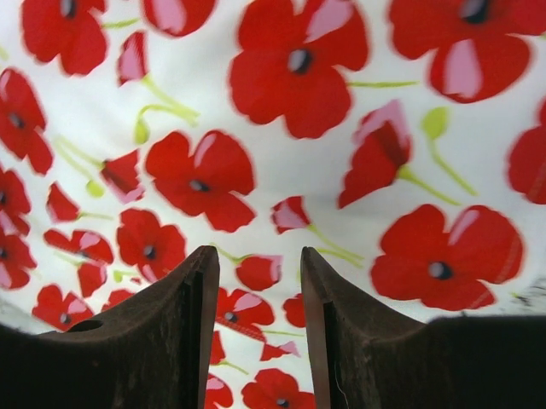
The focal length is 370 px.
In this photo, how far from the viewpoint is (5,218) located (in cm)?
26.8

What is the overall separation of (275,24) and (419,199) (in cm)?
9.9

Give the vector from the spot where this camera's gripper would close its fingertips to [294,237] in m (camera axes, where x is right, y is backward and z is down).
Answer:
(0.017, -0.048, -0.002)

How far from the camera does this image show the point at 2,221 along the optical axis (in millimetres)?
270

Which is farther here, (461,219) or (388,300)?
(388,300)

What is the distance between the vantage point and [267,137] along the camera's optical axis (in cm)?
17.7

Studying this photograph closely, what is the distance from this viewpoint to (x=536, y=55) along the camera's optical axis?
0.134 metres

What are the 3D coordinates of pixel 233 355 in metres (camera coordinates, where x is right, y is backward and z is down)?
(-0.028, -0.261, 0.107)

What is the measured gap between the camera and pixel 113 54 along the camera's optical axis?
18.3 cm

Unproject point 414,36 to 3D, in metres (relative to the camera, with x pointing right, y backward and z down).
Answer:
(0.055, -0.143, -0.065)

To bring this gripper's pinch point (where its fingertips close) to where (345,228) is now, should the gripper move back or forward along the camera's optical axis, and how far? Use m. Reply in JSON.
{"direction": "forward", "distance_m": 0.035}

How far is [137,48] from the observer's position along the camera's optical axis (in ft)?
0.585

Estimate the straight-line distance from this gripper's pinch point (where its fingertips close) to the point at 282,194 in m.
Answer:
0.047

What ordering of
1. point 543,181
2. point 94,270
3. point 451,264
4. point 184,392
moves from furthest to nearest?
1. point 94,270
2. point 451,264
3. point 543,181
4. point 184,392

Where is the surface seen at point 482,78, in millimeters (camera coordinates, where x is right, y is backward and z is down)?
(81, -142, -49)

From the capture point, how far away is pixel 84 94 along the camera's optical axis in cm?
19.9

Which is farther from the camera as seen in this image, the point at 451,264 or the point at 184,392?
the point at 451,264

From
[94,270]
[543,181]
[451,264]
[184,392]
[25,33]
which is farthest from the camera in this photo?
[94,270]

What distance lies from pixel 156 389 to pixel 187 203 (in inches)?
5.65

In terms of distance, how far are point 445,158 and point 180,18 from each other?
5.23 inches

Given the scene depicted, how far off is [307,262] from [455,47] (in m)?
0.100

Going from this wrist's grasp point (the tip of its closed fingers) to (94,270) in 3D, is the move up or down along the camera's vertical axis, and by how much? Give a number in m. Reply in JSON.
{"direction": "down", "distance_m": 0.028}

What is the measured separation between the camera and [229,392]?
0.903ft

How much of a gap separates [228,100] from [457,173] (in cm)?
10.8

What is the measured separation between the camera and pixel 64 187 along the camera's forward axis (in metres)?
0.234

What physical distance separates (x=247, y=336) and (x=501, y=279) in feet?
0.509

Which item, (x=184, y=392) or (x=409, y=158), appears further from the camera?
(x=409, y=158)
